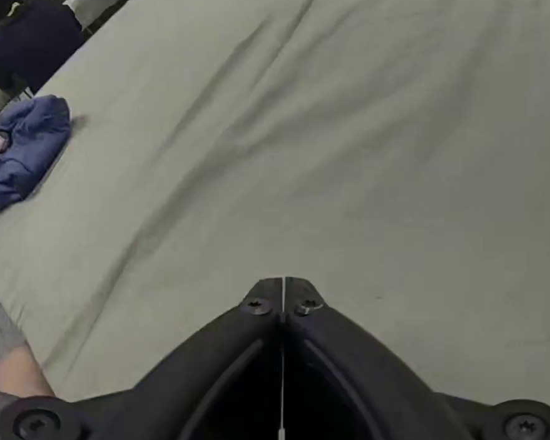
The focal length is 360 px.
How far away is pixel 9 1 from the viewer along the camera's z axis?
1.062 metres

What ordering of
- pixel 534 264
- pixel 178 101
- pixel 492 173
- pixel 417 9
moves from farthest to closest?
pixel 178 101 > pixel 417 9 > pixel 492 173 > pixel 534 264

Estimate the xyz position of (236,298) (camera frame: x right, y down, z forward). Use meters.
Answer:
(-0.019, 0.039, 0.174)

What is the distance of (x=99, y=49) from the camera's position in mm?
672

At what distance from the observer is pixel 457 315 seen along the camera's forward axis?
12.3 centimetres

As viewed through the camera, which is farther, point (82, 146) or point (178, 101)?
point (82, 146)

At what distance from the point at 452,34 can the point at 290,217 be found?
15.7 centimetres

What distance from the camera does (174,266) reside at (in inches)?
8.03

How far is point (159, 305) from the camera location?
0.194 metres

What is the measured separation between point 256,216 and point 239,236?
1.4 centimetres

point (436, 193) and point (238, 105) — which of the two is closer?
point (436, 193)

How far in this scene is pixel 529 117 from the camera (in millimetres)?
138

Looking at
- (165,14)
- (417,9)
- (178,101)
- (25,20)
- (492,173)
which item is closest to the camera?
(492,173)

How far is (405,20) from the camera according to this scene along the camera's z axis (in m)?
0.215

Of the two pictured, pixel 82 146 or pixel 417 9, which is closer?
pixel 417 9

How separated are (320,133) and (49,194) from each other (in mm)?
323

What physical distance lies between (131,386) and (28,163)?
1.192ft

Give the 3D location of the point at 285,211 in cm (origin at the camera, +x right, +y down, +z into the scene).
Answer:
(0.5, -0.4, 18.7)

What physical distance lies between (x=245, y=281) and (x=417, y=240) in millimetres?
83

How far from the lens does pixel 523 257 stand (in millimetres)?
117

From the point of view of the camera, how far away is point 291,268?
16.8cm

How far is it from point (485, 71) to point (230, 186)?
6.52 inches

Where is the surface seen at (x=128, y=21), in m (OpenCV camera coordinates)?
(-0.353, -0.446, 0.694)
